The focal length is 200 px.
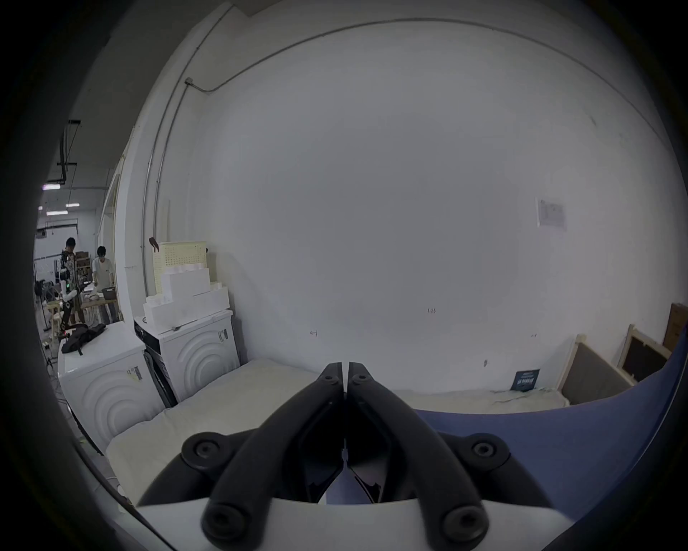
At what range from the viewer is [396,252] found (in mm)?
941

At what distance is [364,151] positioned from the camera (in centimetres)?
92.1

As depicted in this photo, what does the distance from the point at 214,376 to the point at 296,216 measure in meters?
1.149

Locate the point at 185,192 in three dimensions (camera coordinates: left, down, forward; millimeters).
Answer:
(1566, -831, 1488)

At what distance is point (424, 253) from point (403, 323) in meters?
0.361

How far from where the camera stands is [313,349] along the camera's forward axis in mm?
1180

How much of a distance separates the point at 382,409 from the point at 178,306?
50.25 inches

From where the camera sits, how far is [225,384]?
92.2 centimetres

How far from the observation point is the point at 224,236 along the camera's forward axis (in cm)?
134.7

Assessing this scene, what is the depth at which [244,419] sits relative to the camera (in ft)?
2.268

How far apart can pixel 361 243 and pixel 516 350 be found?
3.309 ft

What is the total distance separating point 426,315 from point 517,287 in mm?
488

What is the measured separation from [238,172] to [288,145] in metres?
0.458

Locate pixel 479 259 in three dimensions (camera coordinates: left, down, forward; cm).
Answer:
(-62.4, -7.9, 80.2)

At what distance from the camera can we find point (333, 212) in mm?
1024

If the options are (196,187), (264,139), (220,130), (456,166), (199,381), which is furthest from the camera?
(196,187)

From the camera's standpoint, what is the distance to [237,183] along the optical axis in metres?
1.241

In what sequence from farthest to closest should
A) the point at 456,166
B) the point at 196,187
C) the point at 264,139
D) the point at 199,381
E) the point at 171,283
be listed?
the point at 196,187
the point at 264,139
the point at 199,381
the point at 171,283
the point at 456,166

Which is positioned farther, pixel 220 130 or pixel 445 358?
pixel 220 130

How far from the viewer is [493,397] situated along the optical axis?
755 mm

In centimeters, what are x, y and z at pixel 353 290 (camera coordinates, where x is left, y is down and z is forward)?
(-4.7, 7.4, 104.1)

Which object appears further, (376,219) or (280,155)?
(280,155)

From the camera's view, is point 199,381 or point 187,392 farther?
point 199,381
